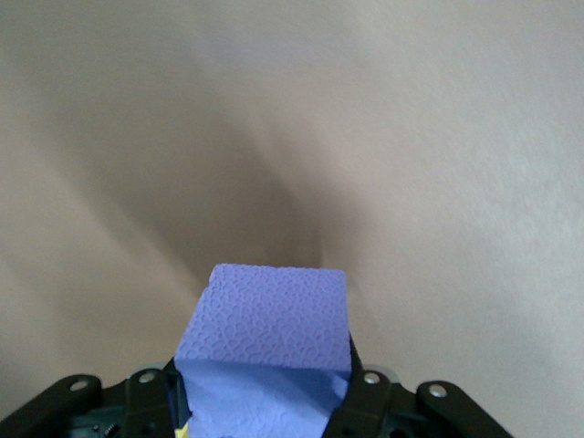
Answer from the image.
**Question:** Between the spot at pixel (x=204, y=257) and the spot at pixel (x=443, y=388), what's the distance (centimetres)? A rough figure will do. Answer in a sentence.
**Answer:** The spot at pixel (x=204, y=257) and the spot at pixel (x=443, y=388) sit about 14 cm from each other.

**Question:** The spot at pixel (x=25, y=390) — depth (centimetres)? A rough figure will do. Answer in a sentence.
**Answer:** The photo places the spot at pixel (x=25, y=390) at a depth of 28 cm.

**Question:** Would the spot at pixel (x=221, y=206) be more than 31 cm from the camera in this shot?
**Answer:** No.

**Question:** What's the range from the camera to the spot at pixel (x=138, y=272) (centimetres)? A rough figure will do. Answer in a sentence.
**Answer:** From where the picture was taken, the spot at pixel (x=138, y=272) is about 21 cm away.

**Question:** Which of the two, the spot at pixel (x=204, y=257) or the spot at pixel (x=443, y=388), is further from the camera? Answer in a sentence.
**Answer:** Of the spot at pixel (x=204, y=257) and the spot at pixel (x=443, y=388), the one with the larger depth is the spot at pixel (x=204, y=257).

